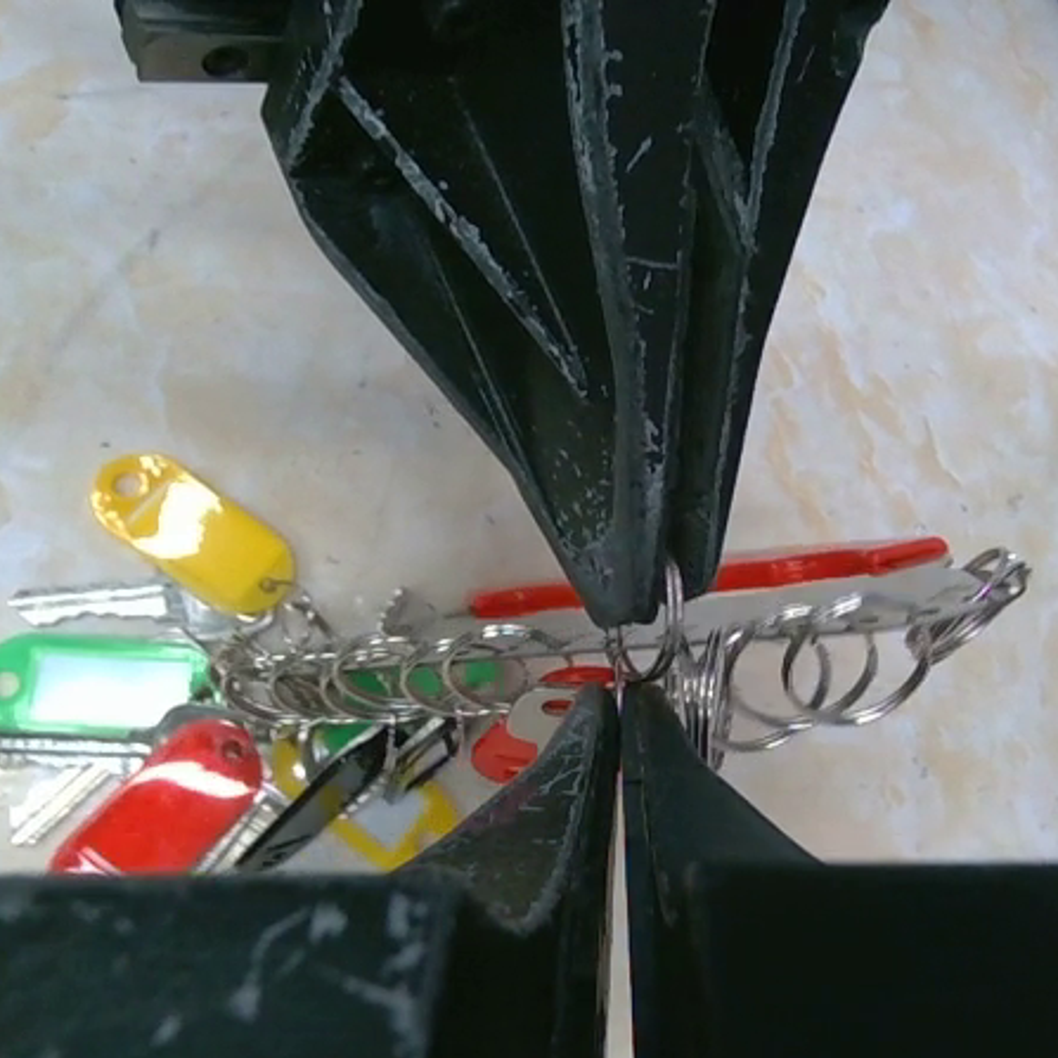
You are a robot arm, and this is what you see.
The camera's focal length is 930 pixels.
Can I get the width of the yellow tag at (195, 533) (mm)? about 21 mm
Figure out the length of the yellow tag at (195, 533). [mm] about 49 mm
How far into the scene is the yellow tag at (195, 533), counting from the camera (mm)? about 212 mm
